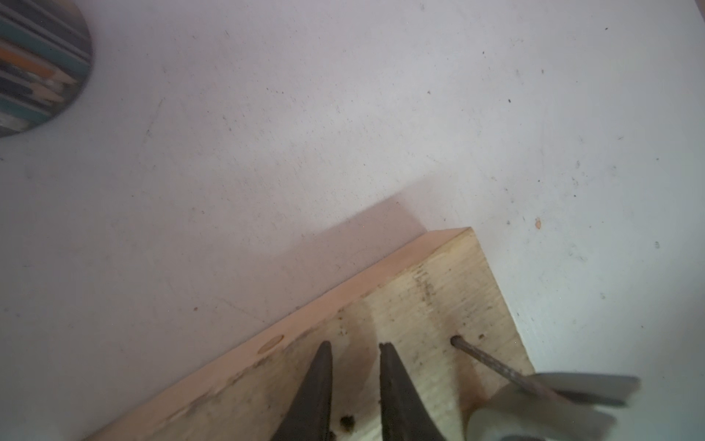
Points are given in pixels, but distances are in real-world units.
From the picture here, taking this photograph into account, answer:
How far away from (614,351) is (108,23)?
0.365 m

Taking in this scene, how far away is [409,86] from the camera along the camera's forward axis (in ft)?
0.515

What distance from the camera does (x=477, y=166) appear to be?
164 millimetres

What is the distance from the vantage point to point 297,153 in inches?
5.40

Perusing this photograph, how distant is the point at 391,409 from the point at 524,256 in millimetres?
148

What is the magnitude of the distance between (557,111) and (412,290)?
18.4 centimetres

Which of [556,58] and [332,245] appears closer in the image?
[332,245]

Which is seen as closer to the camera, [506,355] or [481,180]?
[506,355]

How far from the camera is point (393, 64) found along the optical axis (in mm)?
155

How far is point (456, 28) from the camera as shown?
6.67 inches

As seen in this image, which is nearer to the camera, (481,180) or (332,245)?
(332,245)

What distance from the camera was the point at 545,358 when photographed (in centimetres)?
16.6

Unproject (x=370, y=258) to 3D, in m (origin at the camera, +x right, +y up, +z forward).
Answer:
(0.010, -0.023, 0.142)

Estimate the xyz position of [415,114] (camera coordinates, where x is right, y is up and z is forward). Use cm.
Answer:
(3.9, 6.1, 15.6)

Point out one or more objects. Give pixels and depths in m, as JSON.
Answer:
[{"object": "wooden block", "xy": [439, 290], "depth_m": 0.109}, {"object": "leaning nail", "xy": [492, 360], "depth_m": 0.100}]

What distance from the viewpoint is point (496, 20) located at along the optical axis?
179mm

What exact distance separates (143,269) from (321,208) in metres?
0.089

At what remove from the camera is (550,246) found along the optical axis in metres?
0.174
